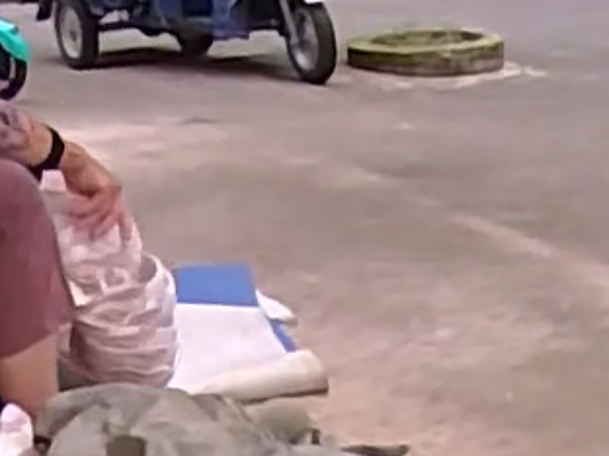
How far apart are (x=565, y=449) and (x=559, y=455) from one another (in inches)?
0.73

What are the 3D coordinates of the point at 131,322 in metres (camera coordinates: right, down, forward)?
(-0.247, 0.137, 1.670)

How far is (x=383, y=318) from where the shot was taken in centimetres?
231.9

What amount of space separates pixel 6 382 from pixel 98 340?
19.7 centimetres

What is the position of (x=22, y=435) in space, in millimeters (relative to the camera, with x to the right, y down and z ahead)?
(-355, 263, 1462)

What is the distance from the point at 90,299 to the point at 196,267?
0.817 m

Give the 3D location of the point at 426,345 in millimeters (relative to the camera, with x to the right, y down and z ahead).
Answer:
(224, 216, 2087)

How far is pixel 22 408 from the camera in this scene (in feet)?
4.889

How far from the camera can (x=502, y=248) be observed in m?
2.745

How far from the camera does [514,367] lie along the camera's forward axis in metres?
1.987

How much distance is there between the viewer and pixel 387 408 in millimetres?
1826

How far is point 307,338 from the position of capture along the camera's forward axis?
7.389ft

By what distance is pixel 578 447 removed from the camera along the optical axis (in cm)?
164.8

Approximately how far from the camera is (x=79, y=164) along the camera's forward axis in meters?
1.607

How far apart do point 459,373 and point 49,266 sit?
82.5cm

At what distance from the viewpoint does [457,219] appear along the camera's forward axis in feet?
9.732
